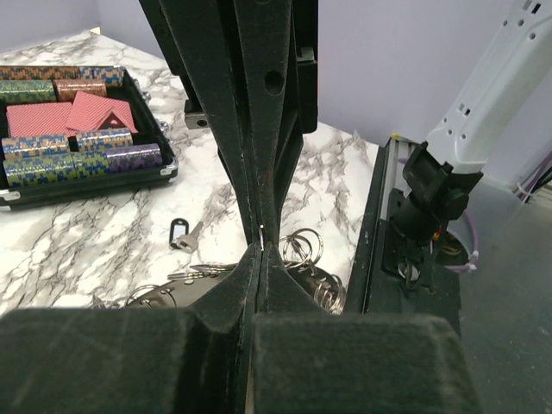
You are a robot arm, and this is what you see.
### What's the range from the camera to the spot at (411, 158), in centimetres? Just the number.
45.8

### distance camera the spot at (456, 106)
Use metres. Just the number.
0.388

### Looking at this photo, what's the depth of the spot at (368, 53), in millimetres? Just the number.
664

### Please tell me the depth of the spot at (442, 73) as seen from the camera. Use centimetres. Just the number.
64.6

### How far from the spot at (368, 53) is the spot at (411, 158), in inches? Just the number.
12.4

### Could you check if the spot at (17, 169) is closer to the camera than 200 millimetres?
No

